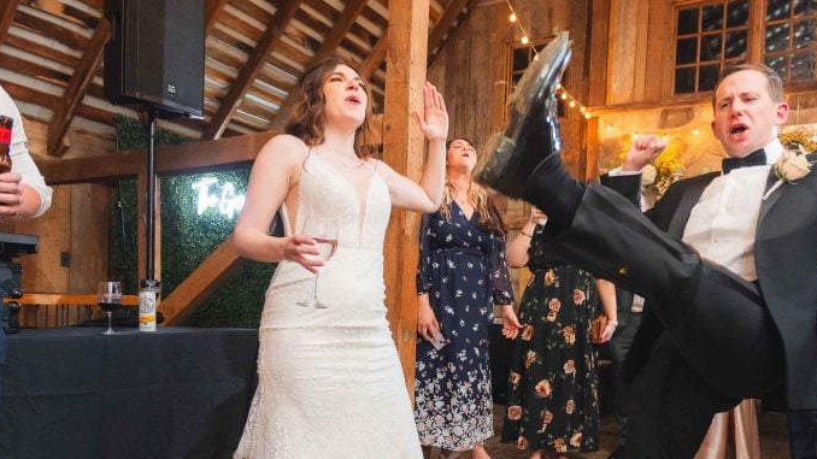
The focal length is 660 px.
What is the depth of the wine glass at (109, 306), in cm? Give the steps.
Endpoints: (111, 280), (107, 334)
Actual size ≈ 19.0 cm
Size in the image = √((111 - 107)² + (334 - 280)²) = 54 px
Distance = focal length × actual size / size in the image = 660 × 19.0 / 54 = 232.2 cm
